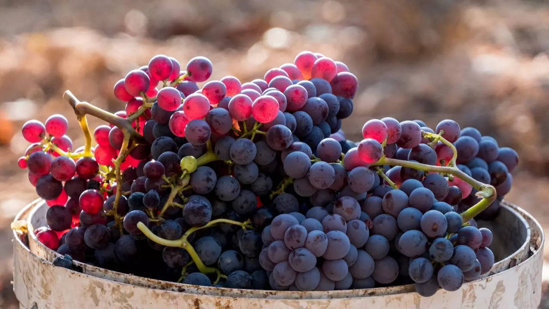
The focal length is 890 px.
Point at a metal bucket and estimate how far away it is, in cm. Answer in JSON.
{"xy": [155, 292], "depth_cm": 47.8}
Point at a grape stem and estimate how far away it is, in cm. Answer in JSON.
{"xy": [185, 242], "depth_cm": 50.0}
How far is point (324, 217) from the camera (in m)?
0.505
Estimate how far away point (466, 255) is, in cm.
48.2
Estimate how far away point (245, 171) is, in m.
0.515
